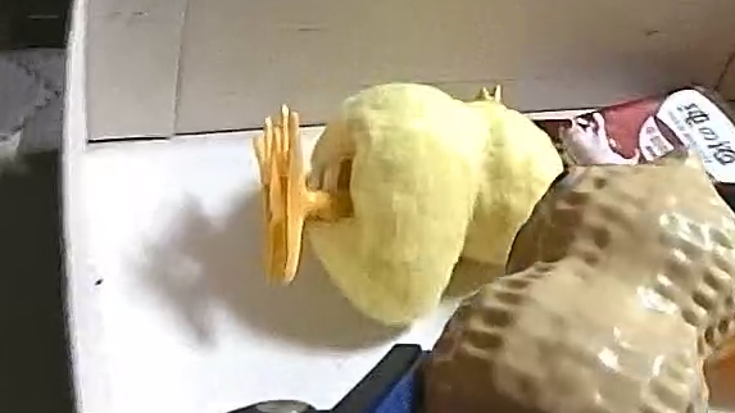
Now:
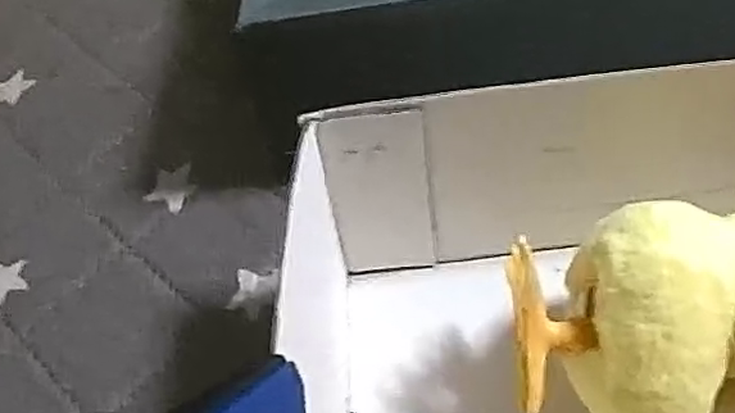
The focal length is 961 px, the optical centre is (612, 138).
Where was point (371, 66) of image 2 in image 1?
out of view
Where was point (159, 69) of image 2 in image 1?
out of view
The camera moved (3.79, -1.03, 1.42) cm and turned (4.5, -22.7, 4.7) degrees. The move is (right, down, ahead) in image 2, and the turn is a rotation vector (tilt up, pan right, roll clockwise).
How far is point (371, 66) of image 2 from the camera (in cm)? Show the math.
Match in image 1: out of view, so can't triangulate
Depth by eye ≈ 31.4 cm
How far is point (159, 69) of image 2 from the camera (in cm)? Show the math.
Match in image 1: out of view, so can't triangulate
Depth by eye ≈ 39.4 cm
